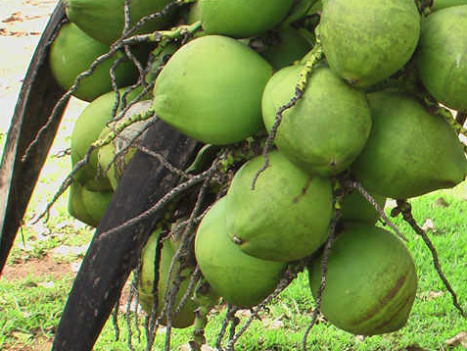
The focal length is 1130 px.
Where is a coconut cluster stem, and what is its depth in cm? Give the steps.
Pixel: (291, 104)
Endpoints: (252, 188), (318, 41)
Apparent size = sqrt((318 - 252)^2 + (188 - 41)^2) = 161 px
Real size ≈ 25.9 cm
Depth = focal length * real size / apparent size = 1130 * 25.9 / 161 = 181.8 cm
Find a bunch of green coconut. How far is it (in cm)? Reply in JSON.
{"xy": [288, 94], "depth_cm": 182.1}
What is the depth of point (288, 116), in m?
1.804
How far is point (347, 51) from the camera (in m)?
1.763
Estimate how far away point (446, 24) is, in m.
1.836
